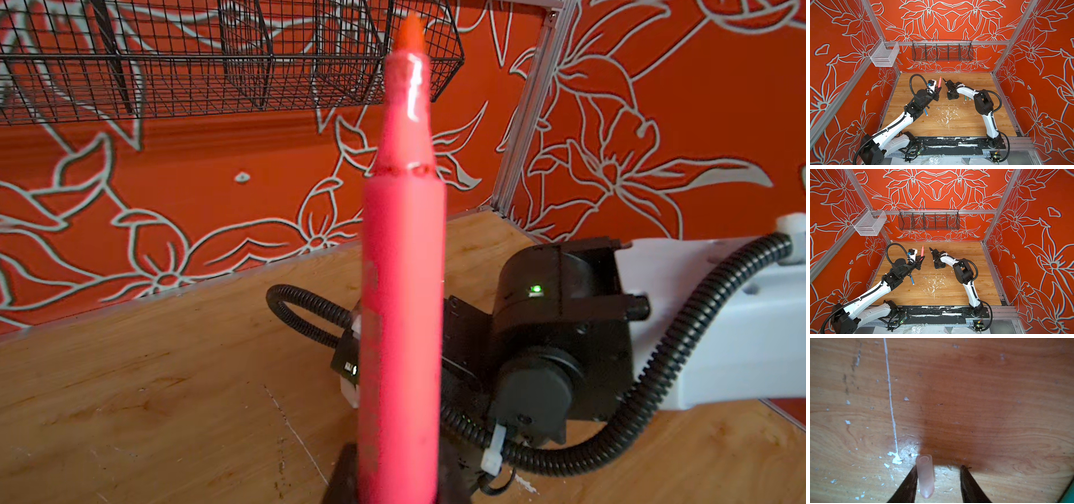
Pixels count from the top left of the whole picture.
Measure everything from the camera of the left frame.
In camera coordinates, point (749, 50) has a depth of 53.9 cm.
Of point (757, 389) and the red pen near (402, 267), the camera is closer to the red pen near (402, 267).
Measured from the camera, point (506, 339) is 18.9 cm away.
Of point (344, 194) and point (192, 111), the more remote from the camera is point (344, 194).
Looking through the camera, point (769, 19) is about 51.7 cm away.
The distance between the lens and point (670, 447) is 46.8 cm.
